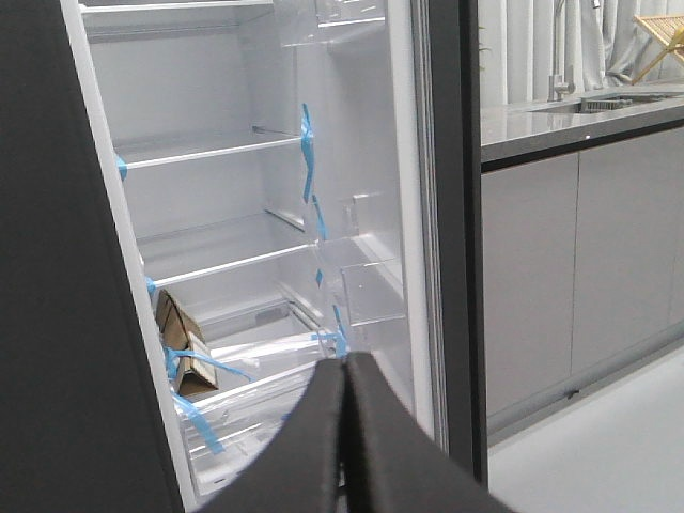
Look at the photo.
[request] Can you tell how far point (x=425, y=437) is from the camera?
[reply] about 8.0 centimetres
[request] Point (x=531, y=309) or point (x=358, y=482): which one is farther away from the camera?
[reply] point (x=531, y=309)
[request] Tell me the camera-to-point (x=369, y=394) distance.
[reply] about 9.3 centimetres
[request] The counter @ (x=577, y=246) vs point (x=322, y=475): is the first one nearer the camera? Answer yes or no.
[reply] no
